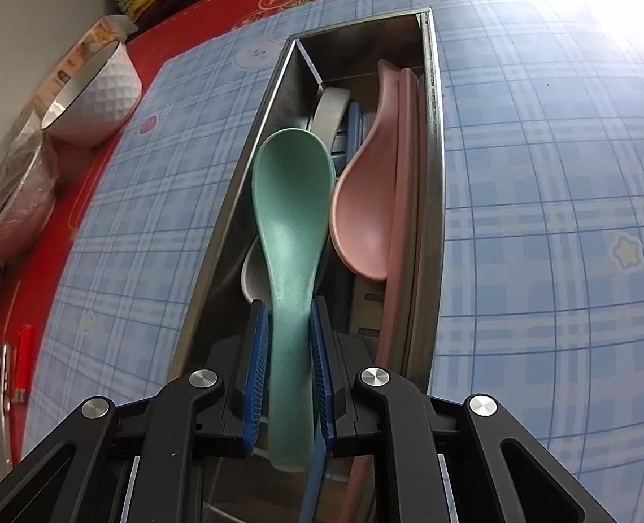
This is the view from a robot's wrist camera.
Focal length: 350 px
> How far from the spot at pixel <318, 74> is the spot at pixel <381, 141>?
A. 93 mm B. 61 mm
A
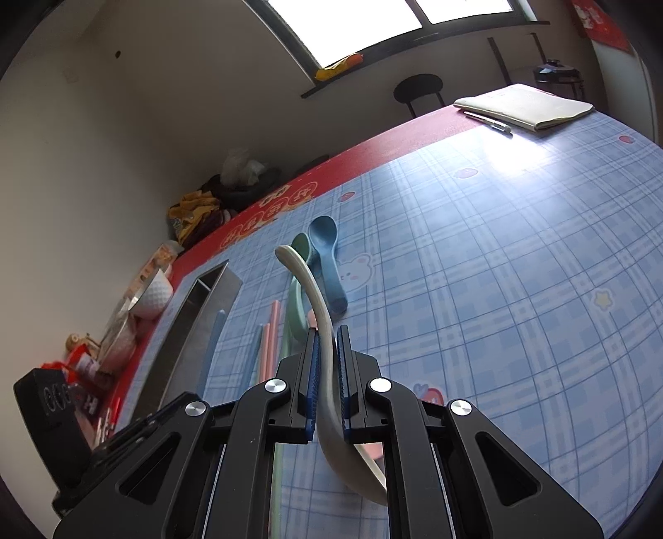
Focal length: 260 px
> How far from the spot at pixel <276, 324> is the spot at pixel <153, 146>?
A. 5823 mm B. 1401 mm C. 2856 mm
B
